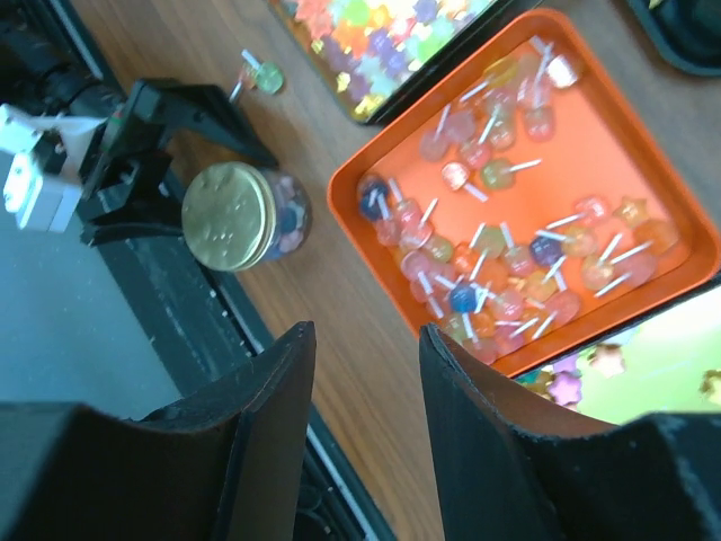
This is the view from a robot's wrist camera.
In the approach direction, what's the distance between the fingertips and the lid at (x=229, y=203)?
17.7 centimetres
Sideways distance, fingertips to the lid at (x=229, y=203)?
left: 10.6 centimetres
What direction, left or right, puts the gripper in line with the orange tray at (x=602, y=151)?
right
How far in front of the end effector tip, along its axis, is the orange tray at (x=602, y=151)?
17.2 centimetres
